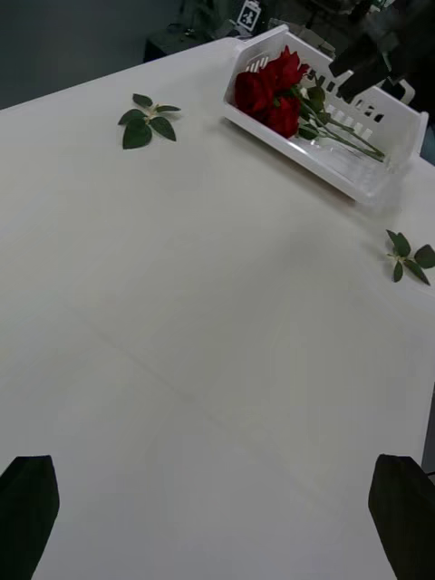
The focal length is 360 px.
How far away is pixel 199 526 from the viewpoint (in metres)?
0.307

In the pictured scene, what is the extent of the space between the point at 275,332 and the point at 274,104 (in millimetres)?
445

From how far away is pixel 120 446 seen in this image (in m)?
0.322

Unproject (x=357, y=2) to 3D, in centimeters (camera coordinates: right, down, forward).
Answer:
(121.5, -247.1, 301.2)

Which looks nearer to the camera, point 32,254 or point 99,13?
point 32,254

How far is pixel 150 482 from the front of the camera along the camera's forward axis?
1.029 ft

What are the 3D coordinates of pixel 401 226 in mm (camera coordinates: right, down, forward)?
(362, -125, 687)

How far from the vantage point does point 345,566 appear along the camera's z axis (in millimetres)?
327

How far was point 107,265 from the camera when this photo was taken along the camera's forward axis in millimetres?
423

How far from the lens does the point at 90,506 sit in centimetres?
29.1

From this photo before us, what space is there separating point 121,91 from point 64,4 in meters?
2.426

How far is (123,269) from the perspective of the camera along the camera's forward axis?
0.427m

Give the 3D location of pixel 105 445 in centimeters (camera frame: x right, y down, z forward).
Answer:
(-9.9, 14.0, 31.9)

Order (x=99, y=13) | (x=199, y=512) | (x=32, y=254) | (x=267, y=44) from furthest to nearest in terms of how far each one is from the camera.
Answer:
(x=99, y=13) > (x=267, y=44) > (x=32, y=254) > (x=199, y=512)

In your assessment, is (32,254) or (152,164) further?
(152,164)

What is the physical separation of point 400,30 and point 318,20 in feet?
12.654

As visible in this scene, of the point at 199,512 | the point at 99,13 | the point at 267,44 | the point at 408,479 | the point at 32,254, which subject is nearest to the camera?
the point at 408,479

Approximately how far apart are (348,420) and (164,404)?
8.56 inches

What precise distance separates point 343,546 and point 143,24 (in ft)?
10.371

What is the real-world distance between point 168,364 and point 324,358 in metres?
0.203

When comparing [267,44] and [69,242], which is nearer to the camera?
[69,242]

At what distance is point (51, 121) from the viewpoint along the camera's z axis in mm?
529

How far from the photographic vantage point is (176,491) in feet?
1.039
